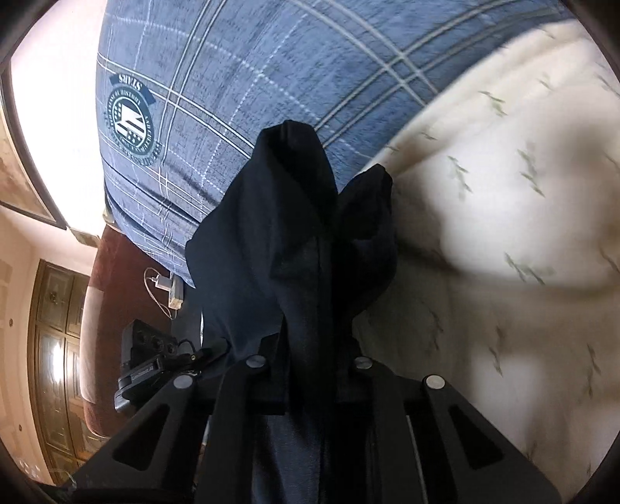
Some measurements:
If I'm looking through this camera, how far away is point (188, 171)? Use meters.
Its depth is about 0.275 meters.
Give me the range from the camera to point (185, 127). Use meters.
Estimated at 0.219 meters.
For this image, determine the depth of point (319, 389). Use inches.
2.9 inches or so.
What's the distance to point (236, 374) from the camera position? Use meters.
The camera is 0.069 meters from point (236, 374).
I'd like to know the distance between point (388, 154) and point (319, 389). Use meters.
~0.174 meters
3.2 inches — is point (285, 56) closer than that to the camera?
no
